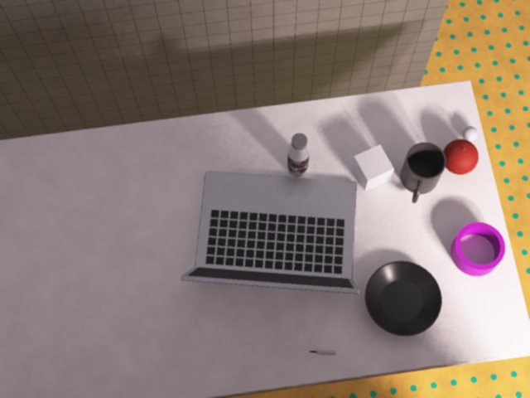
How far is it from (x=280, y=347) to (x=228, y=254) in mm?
205

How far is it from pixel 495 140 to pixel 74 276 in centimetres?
140.9

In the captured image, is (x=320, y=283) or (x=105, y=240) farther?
(x=105, y=240)

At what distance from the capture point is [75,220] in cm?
170.8

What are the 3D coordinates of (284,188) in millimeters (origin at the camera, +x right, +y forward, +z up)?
(39, 1714, 21)

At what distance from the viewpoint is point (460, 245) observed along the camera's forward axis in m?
1.63

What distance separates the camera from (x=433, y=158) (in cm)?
171.2

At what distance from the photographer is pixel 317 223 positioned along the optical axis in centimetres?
168.7

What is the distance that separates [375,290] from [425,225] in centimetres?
17.0

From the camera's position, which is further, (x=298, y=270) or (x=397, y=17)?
(x=397, y=17)

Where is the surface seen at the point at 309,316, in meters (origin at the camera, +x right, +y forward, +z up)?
(0.084, 1.636, -0.223)

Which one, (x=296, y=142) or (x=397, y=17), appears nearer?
(x=296, y=142)

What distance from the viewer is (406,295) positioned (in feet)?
5.39

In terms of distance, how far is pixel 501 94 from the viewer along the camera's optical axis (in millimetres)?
2602

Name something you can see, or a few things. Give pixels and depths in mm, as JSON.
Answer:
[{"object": "mug", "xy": [423, 166], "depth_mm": 1736}, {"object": "ball", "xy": [469, 133], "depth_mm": 1732}]

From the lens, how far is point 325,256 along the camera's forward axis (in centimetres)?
166.3

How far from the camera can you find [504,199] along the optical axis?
248.5cm

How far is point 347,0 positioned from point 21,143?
0.76 meters
